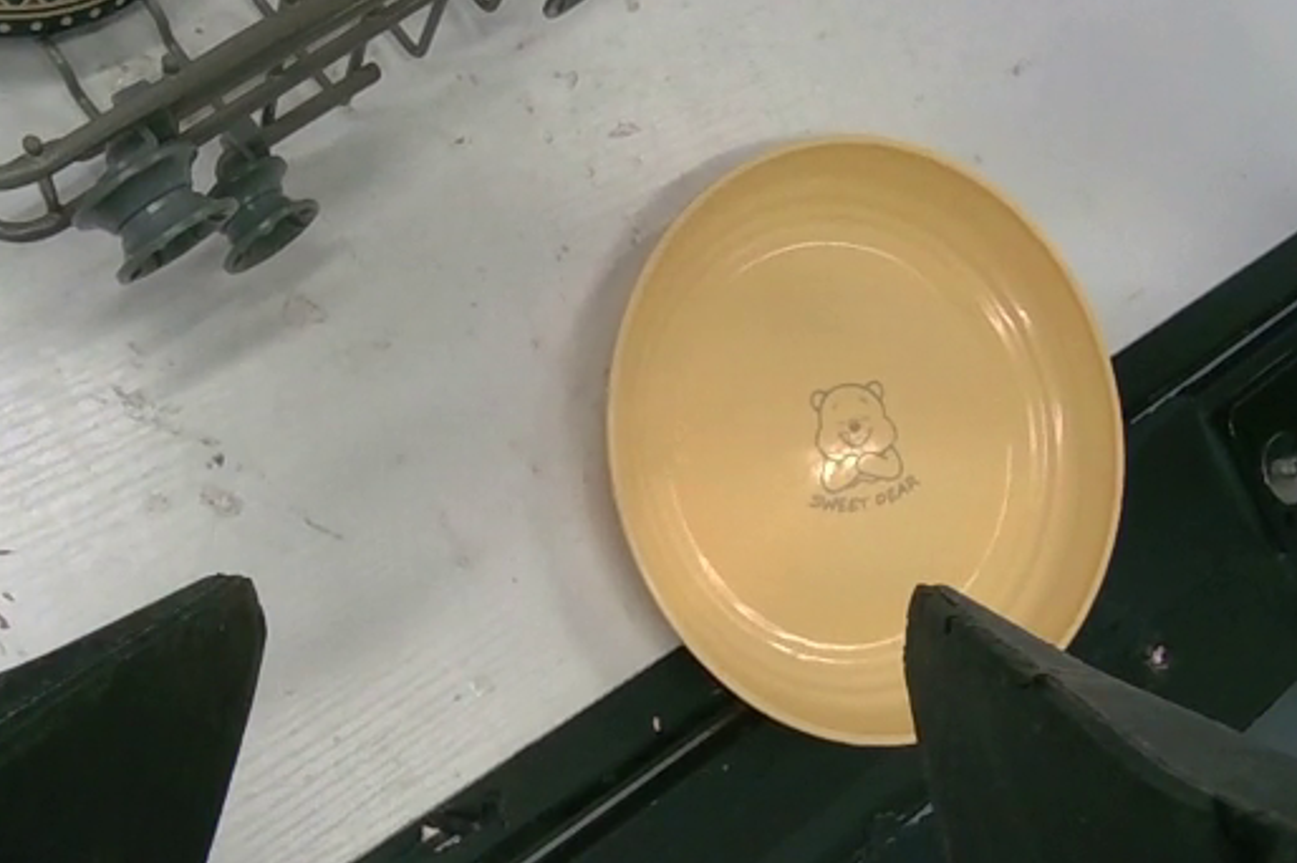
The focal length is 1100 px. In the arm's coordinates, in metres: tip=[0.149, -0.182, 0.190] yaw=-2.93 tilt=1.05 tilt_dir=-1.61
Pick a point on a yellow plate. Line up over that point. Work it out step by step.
Yellow plate: pixel (864, 402)
Where the gripper would land: (360, 600)
Offset right in the picture ≈ 0.169 m
Offset up in the picture ≈ 0.069 m
Picture right, in the arm's axes = (cos(yaw), sin(yaw)) = (cos(-2.93), sin(-2.93)) = (-0.978, -0.210)
Picture up, in the arm's axes = (-sin(yaw), cos(yaw)) = (0.210, -0.978)
Move = offset right · picture right + offset up · picture up = 0.169 · (-0.978, -0.210) + 0.069 · (0.210, -0.978) = (-0.151, -0.103) m
Goal = tip + move = (0.149, -0.182) + (-0.151, -0.103) = (-0.002, -0.285) m
Length of the move = √((-0.151)² + (-0.103)²) = 0.183 m
Lined up before moving (within 0.02 m)? 0.183 ≥ 0.02, so no
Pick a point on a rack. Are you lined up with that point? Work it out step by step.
Rack: pixel (157, 122)
Where the gripper would land: (360, 600)
Offset right in the picture ≈ -0.059 m
Offset up in the picture ≈ 0.095 m
Picture right, in the arm's axes = (cos(yaw), sin(yaw)) = (cos(-2.93), sin(-2.93)) = (-0.978, -0.210)
Picture up, in the arm's axes = (-sin(yaw), cos(yaw)) = (0.210, -0.978)
Move = offset right · picture right + offset up · picture up = -0.059 · (-0.978, -0.210) + 0.095 · (0.210, -0.978) = (0.078, -0.081) m
Goal = tip + move = (0.149, -0.182) + (0.078, -0.081) = (0.227, -0.263) m
Length of the move = √(0.078² + (-0.081)²) = 0.112 m
Lined up (within 0.02 m)? 0.112 ≥ 0.02, so no
